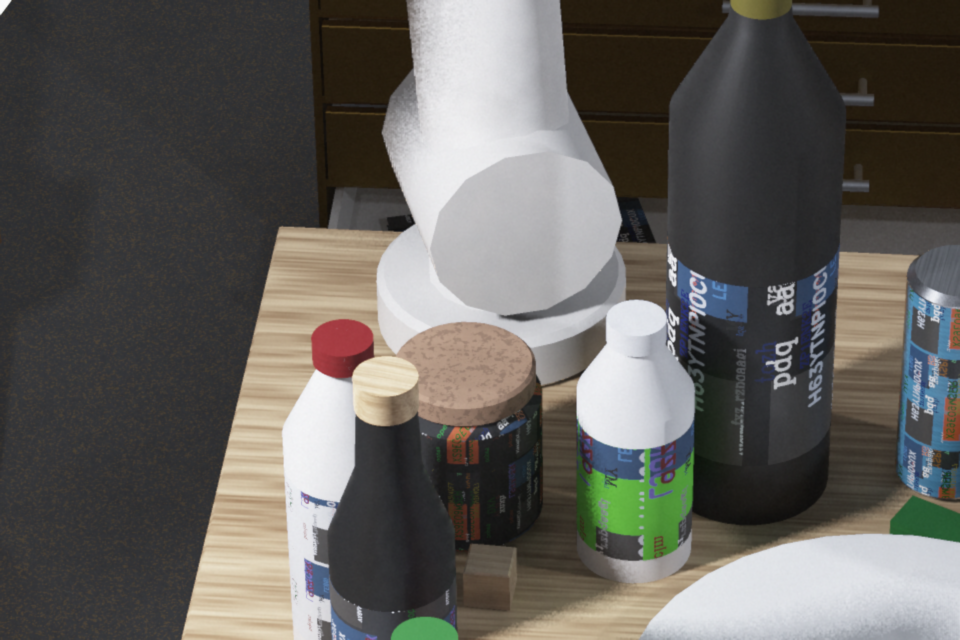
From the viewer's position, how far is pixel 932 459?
6.820 feet

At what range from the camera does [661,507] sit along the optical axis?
202.1cm

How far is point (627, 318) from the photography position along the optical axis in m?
1.98

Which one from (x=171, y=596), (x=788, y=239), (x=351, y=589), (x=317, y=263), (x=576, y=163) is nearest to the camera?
(x=351, y=589)

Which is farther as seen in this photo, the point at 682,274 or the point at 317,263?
the point at 317,263

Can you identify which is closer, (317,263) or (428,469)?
(428,469)

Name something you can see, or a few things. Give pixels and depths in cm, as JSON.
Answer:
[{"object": "bottle", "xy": [756, 263], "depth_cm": 198.3}]

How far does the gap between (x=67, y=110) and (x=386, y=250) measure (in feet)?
6.16

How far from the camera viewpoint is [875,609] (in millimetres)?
2019

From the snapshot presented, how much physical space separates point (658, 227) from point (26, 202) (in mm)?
627

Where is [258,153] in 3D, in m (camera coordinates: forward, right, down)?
(3.997, -0.223, -0.167)

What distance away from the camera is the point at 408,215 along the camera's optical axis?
3.87 meters

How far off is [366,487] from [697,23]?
6.039 ft

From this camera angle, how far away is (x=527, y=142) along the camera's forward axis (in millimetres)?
2107

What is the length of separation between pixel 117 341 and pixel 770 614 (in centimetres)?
180.9

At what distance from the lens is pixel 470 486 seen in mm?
2036

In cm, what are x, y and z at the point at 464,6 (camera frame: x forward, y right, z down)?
(205.9, -0.8, -16.2)

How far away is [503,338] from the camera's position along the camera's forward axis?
2.05 m
